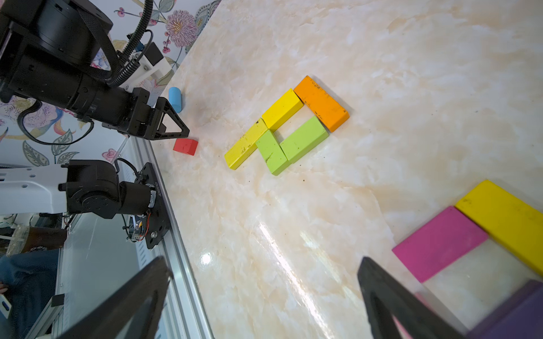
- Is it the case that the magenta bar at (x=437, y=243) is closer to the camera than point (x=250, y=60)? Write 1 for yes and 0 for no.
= 1
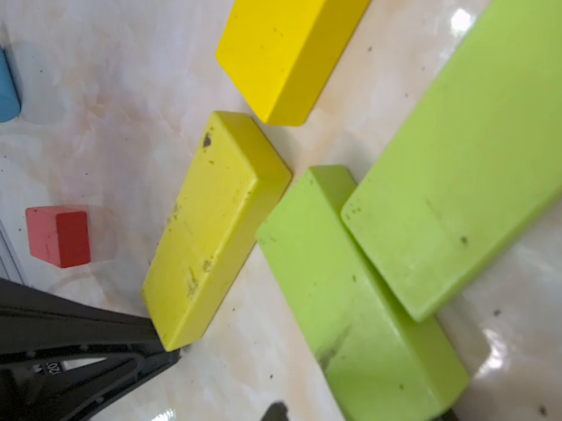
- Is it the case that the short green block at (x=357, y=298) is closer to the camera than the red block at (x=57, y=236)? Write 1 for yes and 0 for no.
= 1
